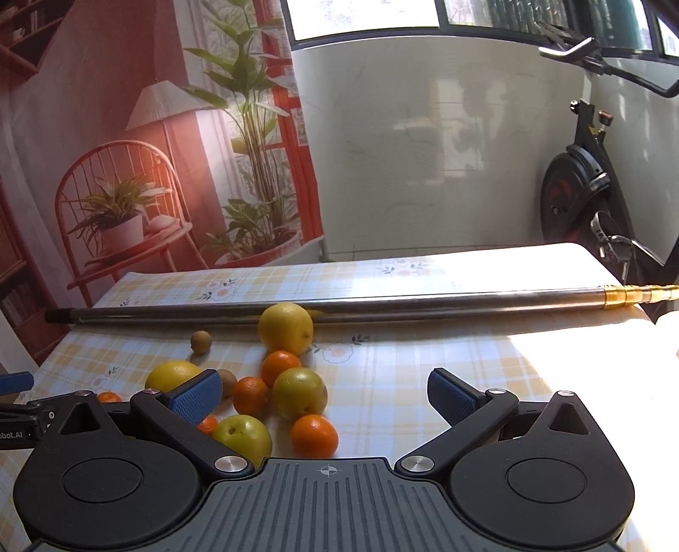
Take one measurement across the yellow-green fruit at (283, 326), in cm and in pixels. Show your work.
Physical size ≈ 5.6 cm
Opposite edges: (258, 323), (313, 331)
Apparent size = √((313 - 258)² + (331 - 323)²) = 56 px
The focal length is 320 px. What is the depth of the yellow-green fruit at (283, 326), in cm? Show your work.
Distance = focal length × physical size / apparent size = 320 × 5.6 / 56 = 32.0 cm
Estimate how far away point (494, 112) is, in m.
1.031
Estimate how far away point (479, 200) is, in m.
1.275
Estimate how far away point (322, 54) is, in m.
1.013
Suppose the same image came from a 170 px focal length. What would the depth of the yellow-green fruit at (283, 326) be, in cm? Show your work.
Distance = focal length × physical size / apparent size = 170 × 5.6 / 56 = 17.0 cm
